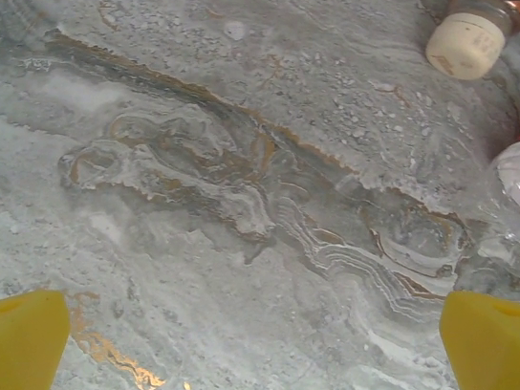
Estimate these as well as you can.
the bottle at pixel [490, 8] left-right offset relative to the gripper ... right: 11.1 centimetres
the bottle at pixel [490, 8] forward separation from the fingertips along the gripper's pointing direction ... 12.3 centimetres
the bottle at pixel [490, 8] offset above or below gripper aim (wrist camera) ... up: 6.6 centimetres
